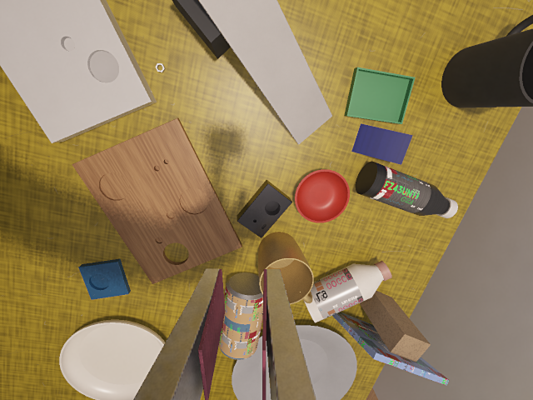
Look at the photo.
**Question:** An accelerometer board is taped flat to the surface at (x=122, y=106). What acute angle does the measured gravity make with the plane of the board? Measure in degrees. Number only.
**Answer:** 90

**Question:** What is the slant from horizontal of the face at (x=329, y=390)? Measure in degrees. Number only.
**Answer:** 25

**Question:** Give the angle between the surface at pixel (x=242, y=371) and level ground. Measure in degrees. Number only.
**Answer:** 25

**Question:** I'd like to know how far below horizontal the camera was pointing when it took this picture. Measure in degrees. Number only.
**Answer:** 71

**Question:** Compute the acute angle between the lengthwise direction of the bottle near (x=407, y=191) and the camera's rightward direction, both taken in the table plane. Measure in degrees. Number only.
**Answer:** 21

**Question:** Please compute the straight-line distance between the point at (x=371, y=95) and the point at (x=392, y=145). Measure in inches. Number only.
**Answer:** 3

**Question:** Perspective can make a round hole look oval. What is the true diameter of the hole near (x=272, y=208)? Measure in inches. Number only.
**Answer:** 1

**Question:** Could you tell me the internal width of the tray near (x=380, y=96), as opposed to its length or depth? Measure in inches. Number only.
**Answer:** 2

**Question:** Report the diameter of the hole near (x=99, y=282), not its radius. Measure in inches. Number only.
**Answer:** 1

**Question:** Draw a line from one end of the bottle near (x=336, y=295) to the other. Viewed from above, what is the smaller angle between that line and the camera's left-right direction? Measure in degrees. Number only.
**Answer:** 25

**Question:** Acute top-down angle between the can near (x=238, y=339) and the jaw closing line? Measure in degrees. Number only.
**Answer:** 81

